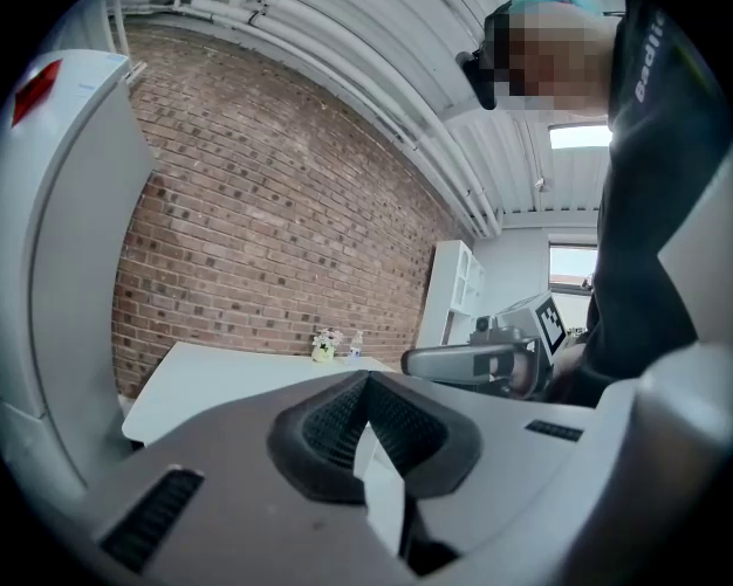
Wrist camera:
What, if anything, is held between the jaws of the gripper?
Nothing is visibly held.
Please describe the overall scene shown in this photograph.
The photograph is a wide, distorted indoor view of a room with a brick wall, exposed white pipes and a white ceiling. A pale table bearing flowers and a bottle stands near the wall, with a white shelving unit farther back. A person in dark clothing is on the right, and part of a gripper fills the foreground.
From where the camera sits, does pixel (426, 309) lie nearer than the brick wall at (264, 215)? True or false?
False
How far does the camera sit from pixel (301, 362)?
908 millimeters
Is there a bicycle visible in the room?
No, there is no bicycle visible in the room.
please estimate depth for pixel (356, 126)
1041 millimeters
